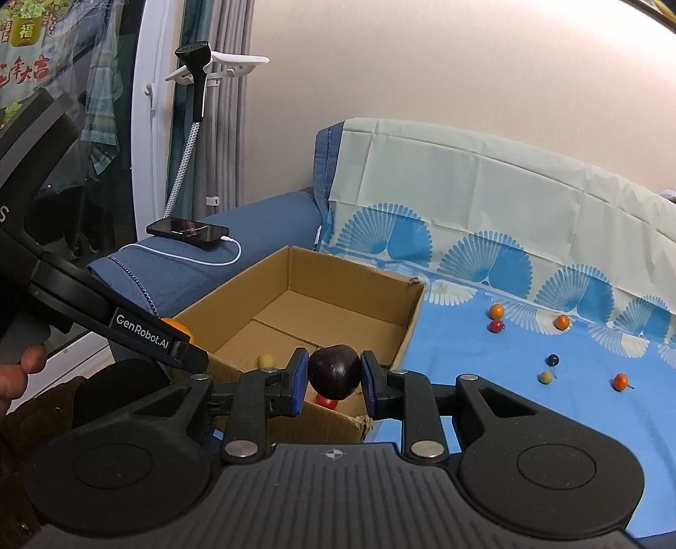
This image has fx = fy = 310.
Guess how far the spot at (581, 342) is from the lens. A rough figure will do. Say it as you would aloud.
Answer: Sixty-one centimetres.
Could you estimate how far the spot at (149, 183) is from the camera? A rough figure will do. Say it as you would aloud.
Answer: One hundred six centimetres.
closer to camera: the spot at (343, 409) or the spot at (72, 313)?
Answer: The spot at (72, 313).
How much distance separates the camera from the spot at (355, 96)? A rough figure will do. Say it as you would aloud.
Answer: Ninety-three centimetres.
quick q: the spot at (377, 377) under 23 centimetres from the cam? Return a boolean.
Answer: True
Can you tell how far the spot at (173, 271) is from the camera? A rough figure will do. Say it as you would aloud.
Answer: Forty-five centimetres.
